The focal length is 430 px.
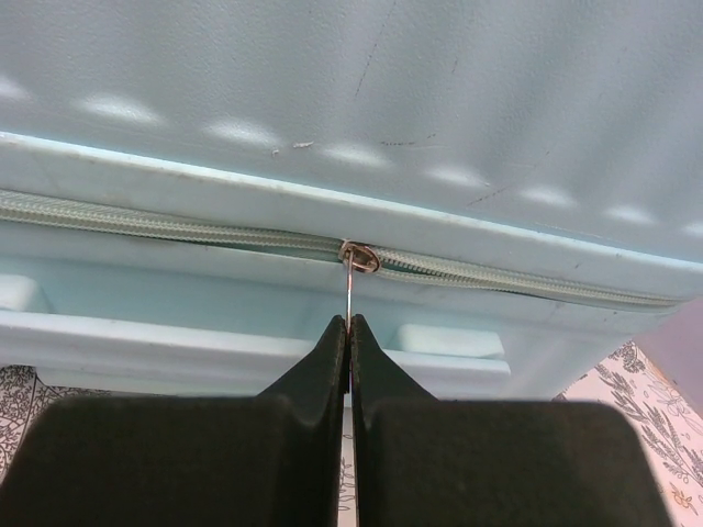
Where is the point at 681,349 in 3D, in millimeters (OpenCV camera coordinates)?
(272, 67, 351)

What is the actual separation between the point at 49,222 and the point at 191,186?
0.048 m

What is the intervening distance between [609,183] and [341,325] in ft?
0.306

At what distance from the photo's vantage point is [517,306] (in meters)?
0.166

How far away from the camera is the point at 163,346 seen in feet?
0.513

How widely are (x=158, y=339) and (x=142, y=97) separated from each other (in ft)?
0.275

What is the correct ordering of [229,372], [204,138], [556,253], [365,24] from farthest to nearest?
[229,372], [556,253], [204,138], [365,24]

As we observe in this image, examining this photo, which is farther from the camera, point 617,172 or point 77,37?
point 617,172

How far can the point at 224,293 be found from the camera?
0.521 feet

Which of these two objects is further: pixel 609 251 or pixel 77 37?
pixel 609 251

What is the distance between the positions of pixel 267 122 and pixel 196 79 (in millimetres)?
21

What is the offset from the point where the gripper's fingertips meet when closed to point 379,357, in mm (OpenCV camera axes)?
(8, 2, -47)

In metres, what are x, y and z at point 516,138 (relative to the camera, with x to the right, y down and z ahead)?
(0.047, -0.037, 0.121)

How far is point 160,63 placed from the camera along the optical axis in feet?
0.358

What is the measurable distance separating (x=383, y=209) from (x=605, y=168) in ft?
0.222

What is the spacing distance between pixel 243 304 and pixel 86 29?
9.6 centimetres

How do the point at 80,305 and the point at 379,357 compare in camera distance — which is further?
the point at 80,305

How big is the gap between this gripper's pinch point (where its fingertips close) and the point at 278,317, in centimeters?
3.2

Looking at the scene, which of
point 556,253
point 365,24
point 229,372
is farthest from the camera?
point 229,372

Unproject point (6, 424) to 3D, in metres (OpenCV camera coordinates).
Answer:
(-0.151, 0.068, 0.186)

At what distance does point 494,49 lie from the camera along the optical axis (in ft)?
0.345

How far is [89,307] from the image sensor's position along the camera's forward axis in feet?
0.542

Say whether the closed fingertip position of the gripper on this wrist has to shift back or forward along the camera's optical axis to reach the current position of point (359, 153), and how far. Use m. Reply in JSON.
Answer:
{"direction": "back", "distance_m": 0.026}

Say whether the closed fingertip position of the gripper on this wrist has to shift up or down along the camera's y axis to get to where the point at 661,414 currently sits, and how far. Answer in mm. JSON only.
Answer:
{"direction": "down", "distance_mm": 85}

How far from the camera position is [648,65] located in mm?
109

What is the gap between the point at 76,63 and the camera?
109mm

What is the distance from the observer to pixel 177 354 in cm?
16.0
